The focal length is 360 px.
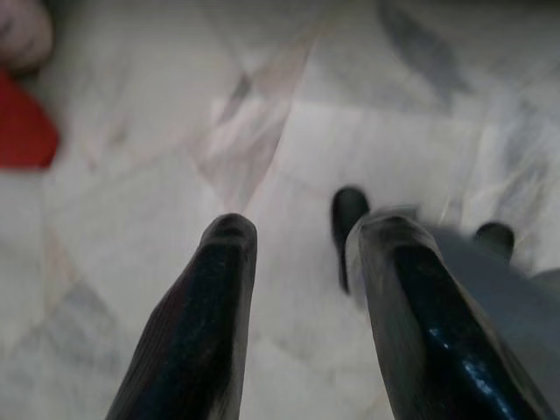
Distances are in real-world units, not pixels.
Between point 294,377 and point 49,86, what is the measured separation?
0.705 m

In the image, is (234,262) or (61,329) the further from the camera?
(61,329)

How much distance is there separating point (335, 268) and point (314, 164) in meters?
0.186

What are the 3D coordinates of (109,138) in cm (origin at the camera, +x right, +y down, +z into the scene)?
(-31.3, -12.7, 63.6)

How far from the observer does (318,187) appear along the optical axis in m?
0.623

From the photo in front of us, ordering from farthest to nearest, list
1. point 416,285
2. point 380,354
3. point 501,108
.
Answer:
point 501,108 → point 380,354 → point 416,285

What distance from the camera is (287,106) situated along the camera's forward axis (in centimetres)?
62.1

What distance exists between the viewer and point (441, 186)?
2.016 feet

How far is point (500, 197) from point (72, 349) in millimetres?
820

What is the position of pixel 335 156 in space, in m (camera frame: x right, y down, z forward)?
(0.091, -0.092, 0.620)

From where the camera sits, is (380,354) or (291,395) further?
(291,395)

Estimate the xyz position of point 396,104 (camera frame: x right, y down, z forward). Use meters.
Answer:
(0.196, -0.181, 0.612)

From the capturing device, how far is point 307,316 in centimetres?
63.3

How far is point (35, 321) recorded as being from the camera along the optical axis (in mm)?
654

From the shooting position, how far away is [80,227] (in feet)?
2.104

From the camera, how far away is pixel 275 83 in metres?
0.620

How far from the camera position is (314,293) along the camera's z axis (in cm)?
63.0

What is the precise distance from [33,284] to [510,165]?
0.881m

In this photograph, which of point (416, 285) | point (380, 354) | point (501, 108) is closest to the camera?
point (416, 285)

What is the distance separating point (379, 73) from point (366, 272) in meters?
0.591

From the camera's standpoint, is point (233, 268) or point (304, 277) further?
point (304, 277)

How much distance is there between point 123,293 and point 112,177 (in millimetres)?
213

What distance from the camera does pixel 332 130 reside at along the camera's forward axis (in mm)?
618
